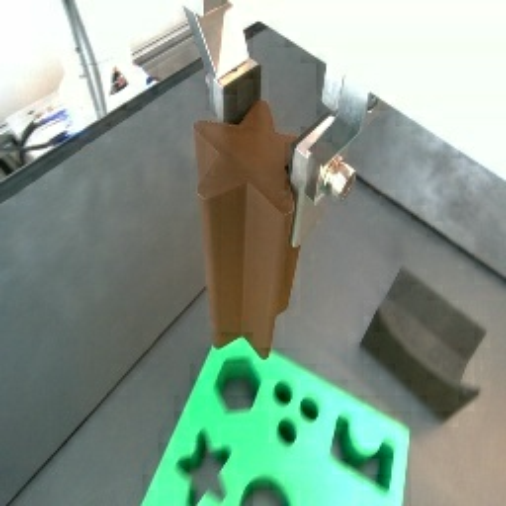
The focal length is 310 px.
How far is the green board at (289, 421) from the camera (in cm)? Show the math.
True size ≈ 23.8 cm
Edges: (178, 421), (396, 421)
Apparent size = 396 − 178 = 218 px
Distance = focal length × true size ÷ apparent size = 310 × 23.8 ÷ 218 = 33.8 cm
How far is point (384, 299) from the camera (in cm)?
46.3
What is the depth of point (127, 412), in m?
0.390
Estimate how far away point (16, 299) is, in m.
0.340
